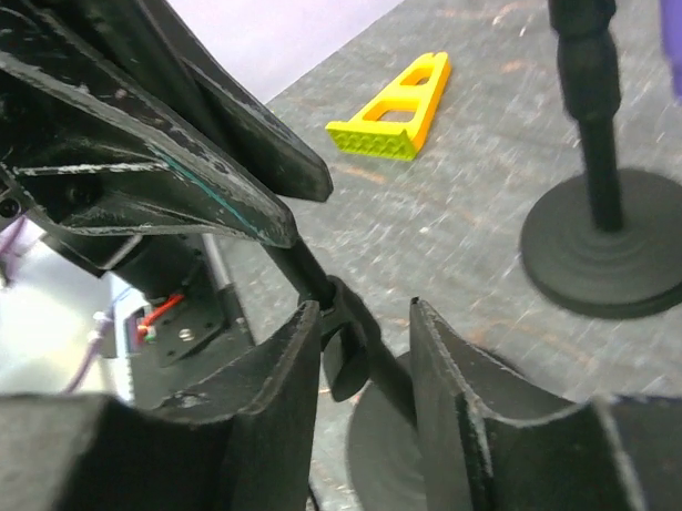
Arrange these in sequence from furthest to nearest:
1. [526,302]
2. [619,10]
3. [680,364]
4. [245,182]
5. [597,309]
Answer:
[619,10]
[526,302]
[597,309]
[680,364]
[245,182]

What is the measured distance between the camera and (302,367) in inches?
4.37

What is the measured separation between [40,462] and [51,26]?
0.111 metres

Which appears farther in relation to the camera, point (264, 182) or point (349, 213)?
point (349, 213)

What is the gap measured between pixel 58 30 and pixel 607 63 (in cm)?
19.3

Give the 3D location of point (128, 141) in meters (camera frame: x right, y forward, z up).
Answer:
(-0.055, 0.128, 0.030)

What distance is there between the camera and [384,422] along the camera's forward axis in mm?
275

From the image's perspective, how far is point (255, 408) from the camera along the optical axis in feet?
0.233

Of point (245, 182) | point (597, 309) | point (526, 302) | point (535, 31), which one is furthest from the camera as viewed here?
point (535, 31)

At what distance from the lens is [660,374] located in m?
0.235

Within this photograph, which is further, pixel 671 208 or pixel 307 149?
pixel 671 208

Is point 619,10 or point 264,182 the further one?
point 619,10

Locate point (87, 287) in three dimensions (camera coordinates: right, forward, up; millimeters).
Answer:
(-290, 566, -37)

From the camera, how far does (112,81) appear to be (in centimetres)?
11.4

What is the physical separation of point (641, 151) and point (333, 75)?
15.44 inches

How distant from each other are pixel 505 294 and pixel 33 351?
0.500m

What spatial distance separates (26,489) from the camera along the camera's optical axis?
0.031 meters

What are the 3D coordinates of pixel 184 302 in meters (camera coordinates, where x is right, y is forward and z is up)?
(-0.142, 0.448, -0.043)

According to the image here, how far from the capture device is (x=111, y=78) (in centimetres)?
11.4

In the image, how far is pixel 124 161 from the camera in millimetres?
130

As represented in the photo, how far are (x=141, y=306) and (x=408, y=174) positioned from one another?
29.6cm

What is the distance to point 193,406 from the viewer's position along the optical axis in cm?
7.0

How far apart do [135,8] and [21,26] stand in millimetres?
25
